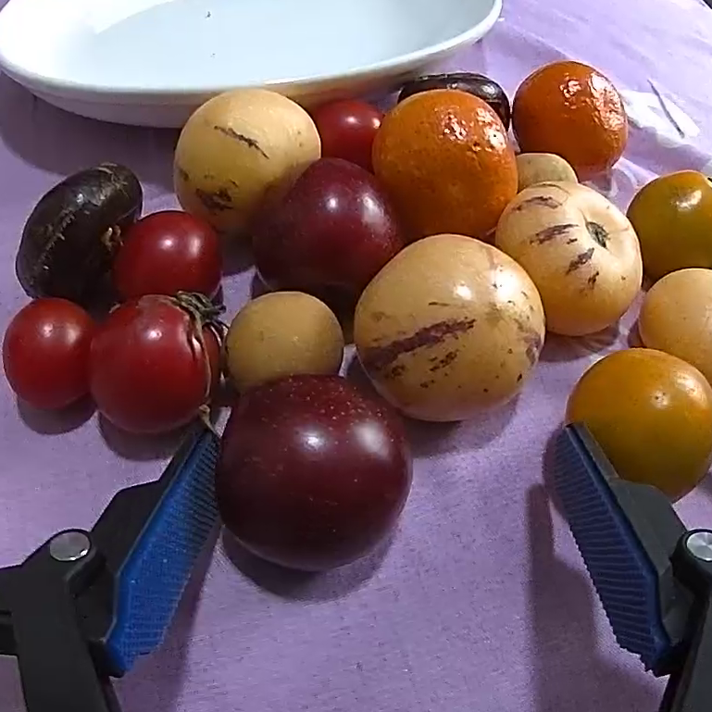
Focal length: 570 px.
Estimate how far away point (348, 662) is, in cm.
9.9
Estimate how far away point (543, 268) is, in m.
0.137
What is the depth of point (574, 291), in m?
0.136
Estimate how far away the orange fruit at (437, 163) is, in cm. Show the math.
Actual size ≈ 4.1 cm
Opposite edges: (372, 163), (515, 163)
Size in pixels = 515 - 372 = 143 px
Distance from the camera = focal length · actual size / size in pixels = 570 · 4.1 / 143 = 16.3 cm
